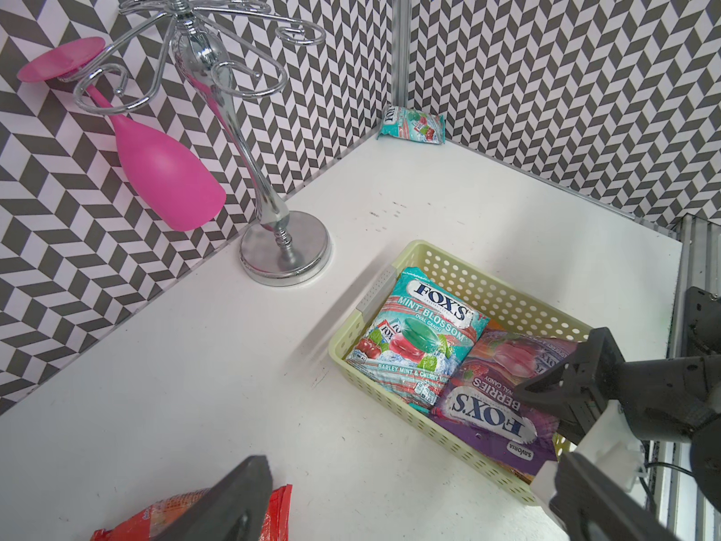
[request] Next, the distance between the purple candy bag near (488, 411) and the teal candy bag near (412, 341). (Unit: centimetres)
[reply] 10.8 centimetres
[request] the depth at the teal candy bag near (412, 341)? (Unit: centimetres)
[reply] 35.5 centimetres
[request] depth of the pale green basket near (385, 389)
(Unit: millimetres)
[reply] 337 millimetres
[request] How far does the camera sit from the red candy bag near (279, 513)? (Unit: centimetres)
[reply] 30.0 centimetres
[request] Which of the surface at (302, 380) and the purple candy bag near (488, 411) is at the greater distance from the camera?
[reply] The surface at (302, 380)
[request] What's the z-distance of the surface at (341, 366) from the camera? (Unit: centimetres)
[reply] 35.5 centimetres
